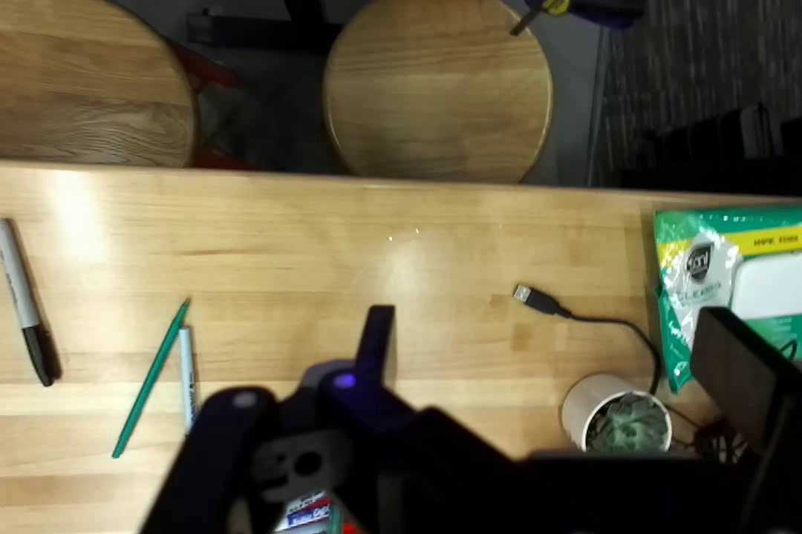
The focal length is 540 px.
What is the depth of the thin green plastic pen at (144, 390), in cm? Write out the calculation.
Physical size ≈ 14.7 cm
Opposite edges: (114, 457), (187, 299)
Size in pixels = sqrt((187 - 114)^2 + (457 - 299)^2) = 174 px
Distance = focal length * physical size / size in pixels = 540 * 14.7 / 174 = 45.6 cm
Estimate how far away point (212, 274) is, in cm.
45.2
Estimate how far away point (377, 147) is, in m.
0.745
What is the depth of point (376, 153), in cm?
74.6
